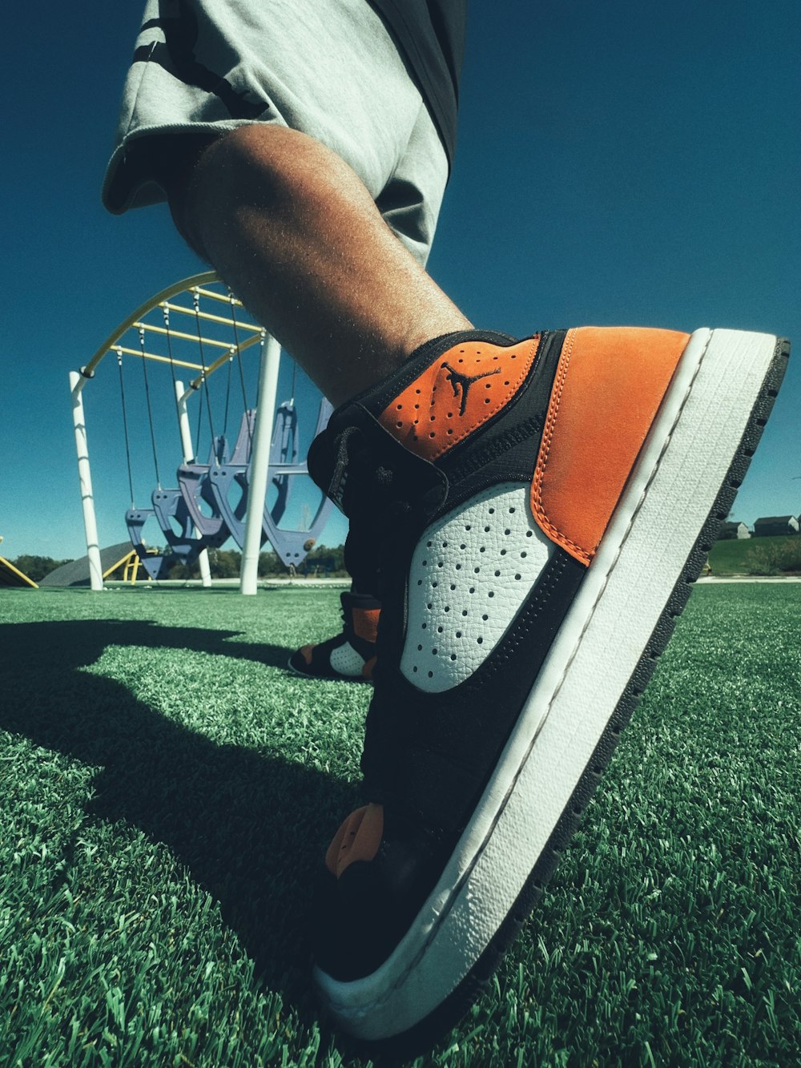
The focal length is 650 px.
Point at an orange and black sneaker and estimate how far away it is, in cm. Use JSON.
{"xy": [512, 622], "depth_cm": 25.3}
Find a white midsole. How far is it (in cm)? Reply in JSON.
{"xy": [572, 683], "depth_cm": 23.7}
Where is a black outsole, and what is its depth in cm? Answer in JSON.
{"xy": [599, 755], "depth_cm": 22.6}
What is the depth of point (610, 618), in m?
0.247
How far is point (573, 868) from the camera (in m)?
0.260
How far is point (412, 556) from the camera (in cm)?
27.9
